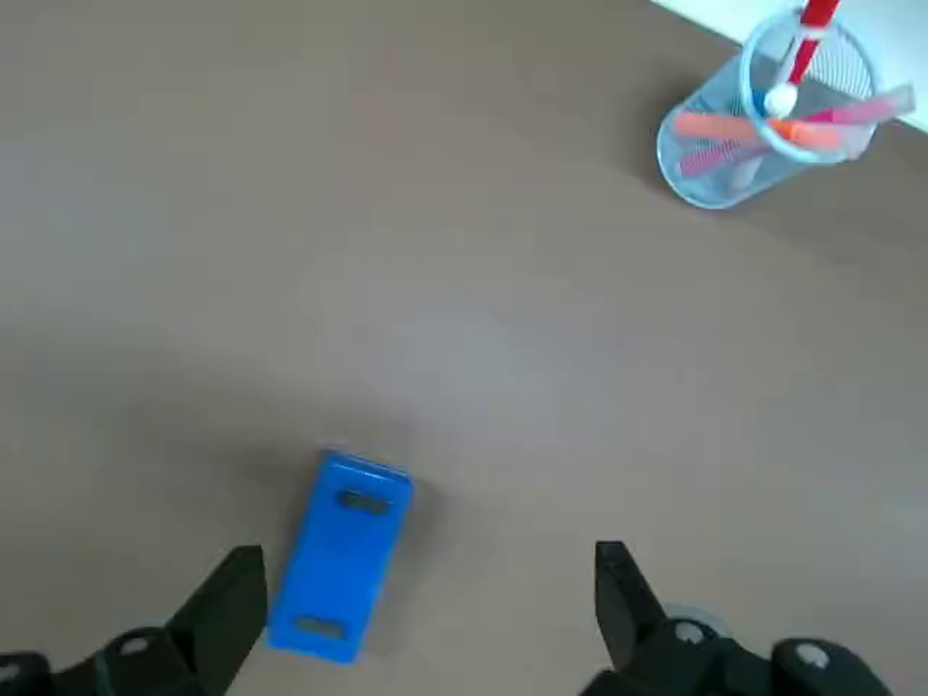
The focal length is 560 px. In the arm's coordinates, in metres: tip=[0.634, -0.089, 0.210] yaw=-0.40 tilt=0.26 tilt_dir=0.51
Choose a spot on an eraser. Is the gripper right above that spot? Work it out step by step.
Eraser: pixel (347, 556)
Spot straight below the gripper: (403, 465)
Error right in the image ≈ -0.032 m
Error up in the image ≈ -0.047 m
Image right, in the arm's axes = (cos(yaw), sin(yaw)) = (cos(-0.40), sin(-0.40)) = (0.921, -0.389)
Image up, in the arm's axes = (-sin(yaw), cos(yaw)) = (0.389, 0.921)
Move = error right · image right + error up · image up = -0.032 · (0.921, -0.389) + (-0.047) · (0.389, 0.921) = (-0.048, -0.031) m
Goal = tip + move = (0.634, -0.089) + (-0.048, -0.031) = (0.586, -0.120) m
Length of the move = √((-0.048)² + (-0.031)²) = 0.057 m
Lined up (within 0.02 m)? 0.057 ≥ 0.02, so no
